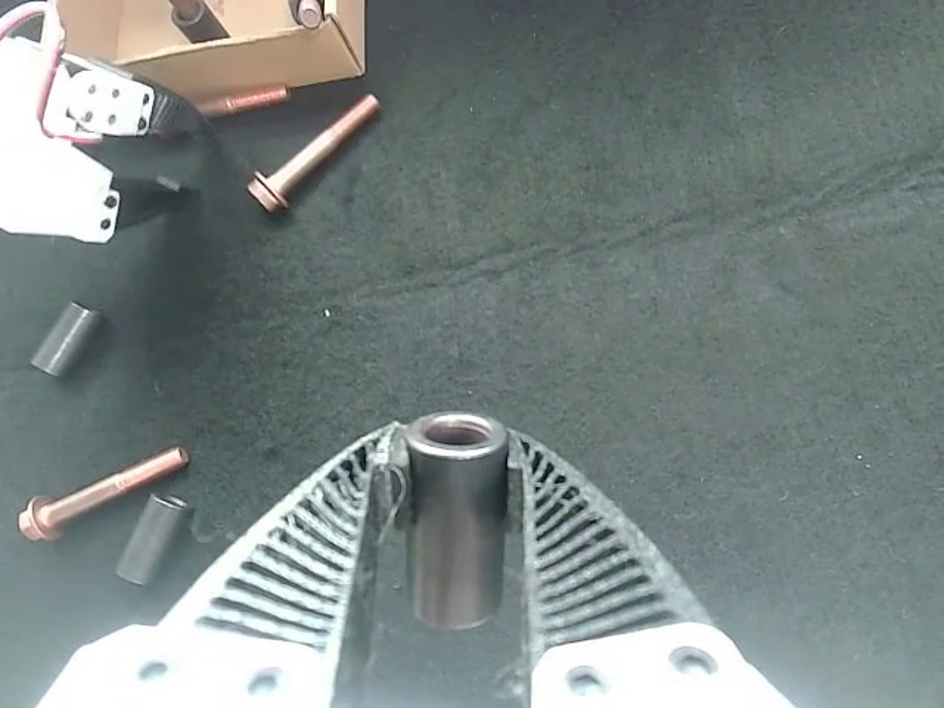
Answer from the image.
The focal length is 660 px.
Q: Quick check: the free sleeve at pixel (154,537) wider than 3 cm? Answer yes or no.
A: No.
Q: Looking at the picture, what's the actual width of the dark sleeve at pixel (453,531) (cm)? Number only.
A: 1.8
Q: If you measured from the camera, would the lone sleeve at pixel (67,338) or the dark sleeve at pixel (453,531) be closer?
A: dark sleeve
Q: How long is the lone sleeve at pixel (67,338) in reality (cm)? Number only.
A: 3.4
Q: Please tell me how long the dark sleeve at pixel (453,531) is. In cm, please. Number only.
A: 4.2
